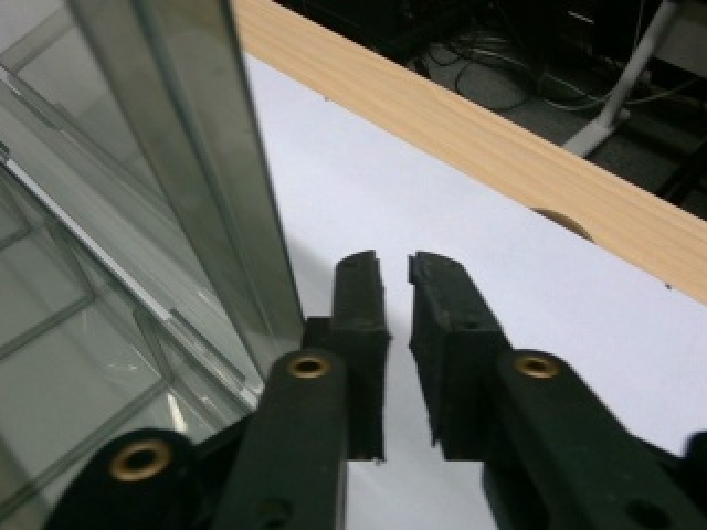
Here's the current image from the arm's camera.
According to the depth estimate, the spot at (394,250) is 21 centimetres from the camera.
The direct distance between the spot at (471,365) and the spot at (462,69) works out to 169 centimetres.
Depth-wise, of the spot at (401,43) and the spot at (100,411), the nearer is the spot at (100,411).
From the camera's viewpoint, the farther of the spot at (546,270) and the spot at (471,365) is the spot at (546,270).
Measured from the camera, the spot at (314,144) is 25 centimetres away.
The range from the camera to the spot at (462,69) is 159 centimetres.
